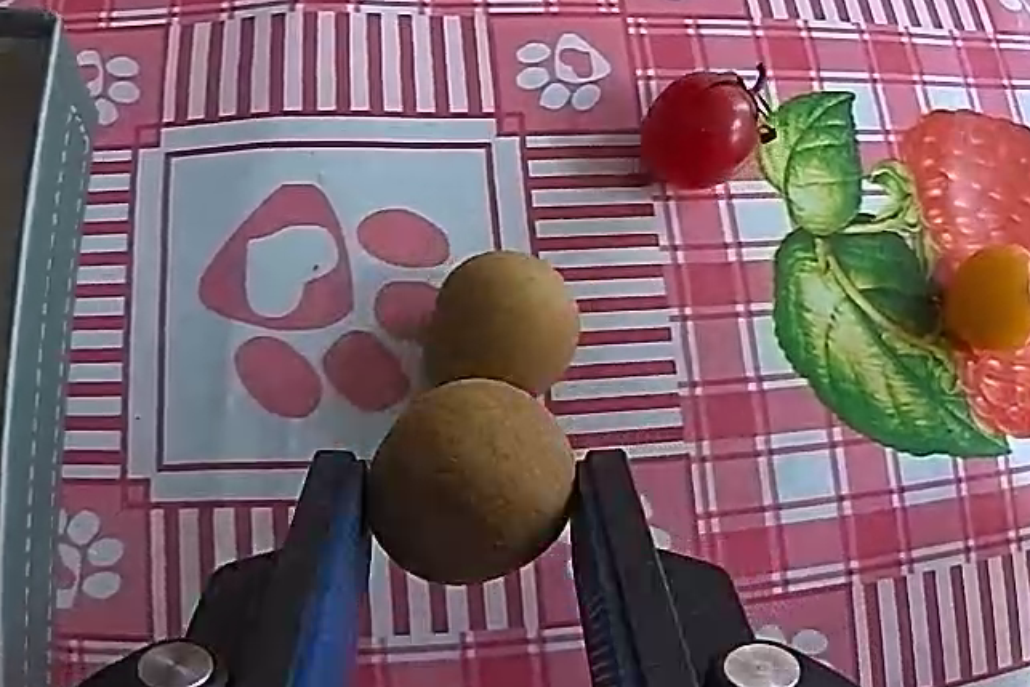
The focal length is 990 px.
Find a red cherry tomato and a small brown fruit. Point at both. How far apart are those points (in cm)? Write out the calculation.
Red cherry tomato: at (705, 125), depth ≈ 18.1 cm
Small brown fruit: at (474, 473), depth ≈ 10.9 cm
Gap across the image ≈ 6.4 cm
Depth gap = 18.1 - 10.9 = 7.2 cm
Straight-line distance = √(gap across the image² + depth gap²) = √(6.4² + 7.2²) = 9.6 cm
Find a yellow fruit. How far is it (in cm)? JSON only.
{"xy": [990, 298], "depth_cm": 17.6}
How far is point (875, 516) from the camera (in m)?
0.173
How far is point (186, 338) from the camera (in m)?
0.175
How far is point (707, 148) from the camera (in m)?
0.182
